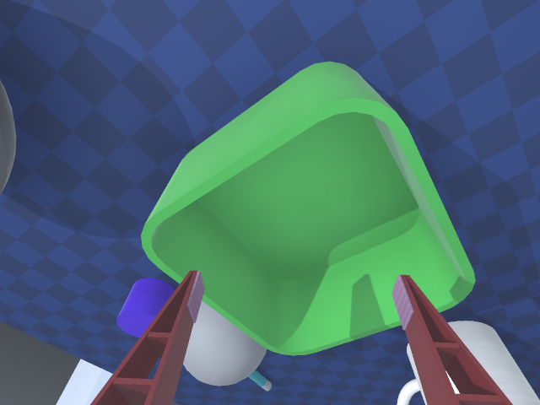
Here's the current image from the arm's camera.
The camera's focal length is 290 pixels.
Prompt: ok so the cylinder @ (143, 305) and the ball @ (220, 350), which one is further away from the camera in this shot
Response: the cylinder

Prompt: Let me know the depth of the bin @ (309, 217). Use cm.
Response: 19.0 cm

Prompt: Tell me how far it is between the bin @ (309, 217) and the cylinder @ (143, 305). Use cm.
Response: 13.6 cm

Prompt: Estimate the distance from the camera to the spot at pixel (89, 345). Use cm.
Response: 29.6 cm

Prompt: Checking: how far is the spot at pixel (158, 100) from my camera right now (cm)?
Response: 15.2 cm

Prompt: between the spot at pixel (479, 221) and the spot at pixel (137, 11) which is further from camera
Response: the spot at pixel (479, 221)

